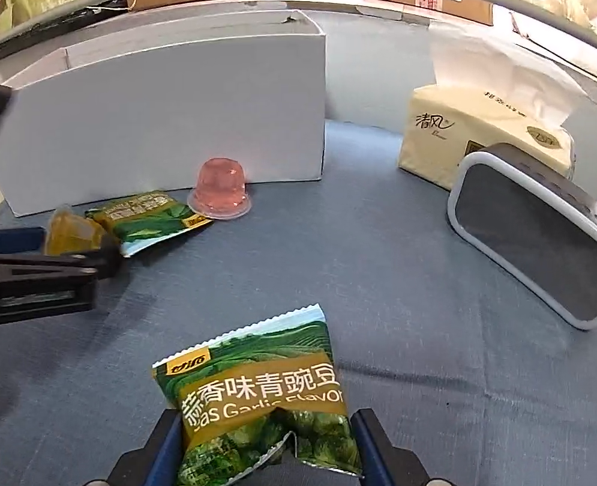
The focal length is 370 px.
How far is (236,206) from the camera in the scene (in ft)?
0.86

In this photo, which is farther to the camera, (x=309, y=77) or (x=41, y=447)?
(x=309, y=77)

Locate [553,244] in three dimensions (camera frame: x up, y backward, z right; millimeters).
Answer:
(9, -195, 161)

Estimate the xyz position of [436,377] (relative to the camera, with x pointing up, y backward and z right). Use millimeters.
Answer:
(-66, -173, 73)

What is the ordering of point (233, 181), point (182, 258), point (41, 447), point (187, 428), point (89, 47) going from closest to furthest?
point (187, 428), point (41, 447), point (182, 258), point (233, 181), point (89, 47)

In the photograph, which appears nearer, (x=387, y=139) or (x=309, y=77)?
(x=309, y=77)

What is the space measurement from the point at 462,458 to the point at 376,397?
5.4 cm

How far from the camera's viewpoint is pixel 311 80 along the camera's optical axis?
24.1 centimetres

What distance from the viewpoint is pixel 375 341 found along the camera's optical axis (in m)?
0.19

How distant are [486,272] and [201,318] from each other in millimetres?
187

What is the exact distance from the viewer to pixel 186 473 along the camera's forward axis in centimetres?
8.3

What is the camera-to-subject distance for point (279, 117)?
0.26 metres

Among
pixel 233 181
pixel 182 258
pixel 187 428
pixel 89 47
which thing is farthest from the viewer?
pixel 89 47

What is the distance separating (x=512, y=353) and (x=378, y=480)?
0.15 m

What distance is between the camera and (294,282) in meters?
0.22

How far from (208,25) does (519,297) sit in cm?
40.7

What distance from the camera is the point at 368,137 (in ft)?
1.21

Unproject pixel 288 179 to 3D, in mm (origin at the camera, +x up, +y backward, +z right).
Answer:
(51, -297, -8)

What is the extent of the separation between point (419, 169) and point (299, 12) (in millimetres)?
222

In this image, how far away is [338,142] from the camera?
35.8 centimetres

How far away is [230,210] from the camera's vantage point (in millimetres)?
260

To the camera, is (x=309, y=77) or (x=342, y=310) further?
(x=309, y=77)

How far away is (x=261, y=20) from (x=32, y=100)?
26.6 centimetres
